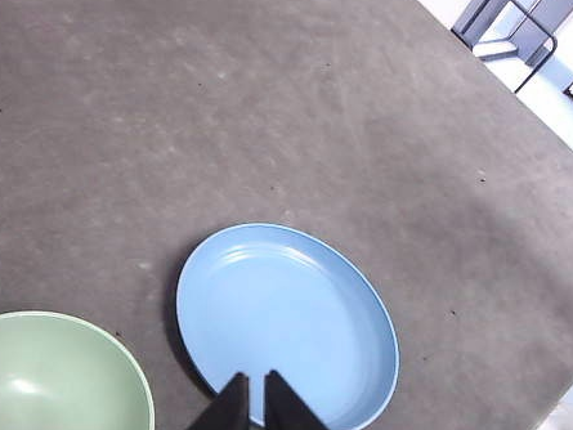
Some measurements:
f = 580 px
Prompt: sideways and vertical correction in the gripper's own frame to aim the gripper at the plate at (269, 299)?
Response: 9 millimeters to the right, then 147 millimeters down

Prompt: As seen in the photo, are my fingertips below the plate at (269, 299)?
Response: yes

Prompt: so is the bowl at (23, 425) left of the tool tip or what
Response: yes

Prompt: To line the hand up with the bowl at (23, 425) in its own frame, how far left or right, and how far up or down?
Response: 150 millimeters to the left, then 164 millimeters down

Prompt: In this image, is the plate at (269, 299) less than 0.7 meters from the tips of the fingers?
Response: yes

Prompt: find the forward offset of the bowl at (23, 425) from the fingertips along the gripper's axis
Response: 204 millimeters

